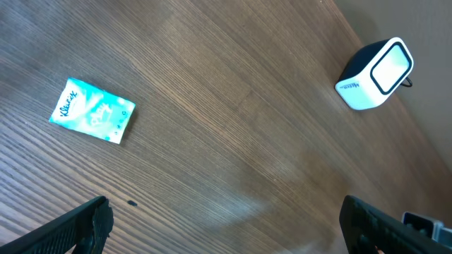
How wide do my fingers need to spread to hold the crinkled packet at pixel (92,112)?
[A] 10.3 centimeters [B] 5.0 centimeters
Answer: B
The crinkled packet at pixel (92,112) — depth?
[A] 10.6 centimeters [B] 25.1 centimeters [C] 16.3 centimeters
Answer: B
